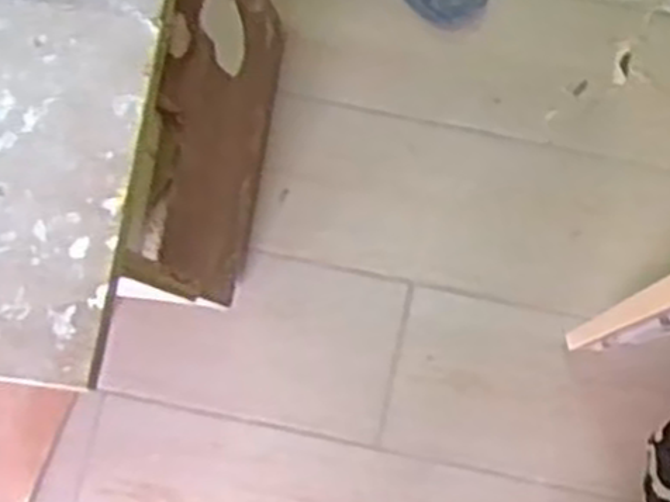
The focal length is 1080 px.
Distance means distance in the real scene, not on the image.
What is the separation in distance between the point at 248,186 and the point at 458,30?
1.091 feet

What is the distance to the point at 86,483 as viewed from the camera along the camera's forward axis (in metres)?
1.287

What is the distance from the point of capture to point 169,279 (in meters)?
0.833

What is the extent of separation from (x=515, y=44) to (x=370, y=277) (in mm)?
347

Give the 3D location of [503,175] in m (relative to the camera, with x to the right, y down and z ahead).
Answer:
(0.207, -0.093, 1.311)

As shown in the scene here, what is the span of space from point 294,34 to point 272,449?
0.511m

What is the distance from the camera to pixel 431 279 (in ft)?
4.275

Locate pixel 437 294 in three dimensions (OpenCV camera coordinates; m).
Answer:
(0.124, 0.052, 1.300)

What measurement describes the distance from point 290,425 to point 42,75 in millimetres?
684

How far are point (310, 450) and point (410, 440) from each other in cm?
11.7

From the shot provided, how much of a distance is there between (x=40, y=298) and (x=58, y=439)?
677 millimetres

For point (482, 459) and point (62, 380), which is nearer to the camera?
point (62, 380)

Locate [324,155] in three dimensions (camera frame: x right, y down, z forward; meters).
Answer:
(-0.012, -0.118, 1.332)

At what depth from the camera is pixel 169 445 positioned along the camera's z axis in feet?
4.214

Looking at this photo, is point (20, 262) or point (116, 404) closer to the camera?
point (20, 262)

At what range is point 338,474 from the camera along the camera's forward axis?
50.22 inches

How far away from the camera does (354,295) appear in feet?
4.297

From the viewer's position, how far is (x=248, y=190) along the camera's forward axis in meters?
1.294

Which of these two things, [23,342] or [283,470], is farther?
[283,470]

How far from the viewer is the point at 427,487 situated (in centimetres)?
125.7

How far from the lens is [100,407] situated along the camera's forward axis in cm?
130.6
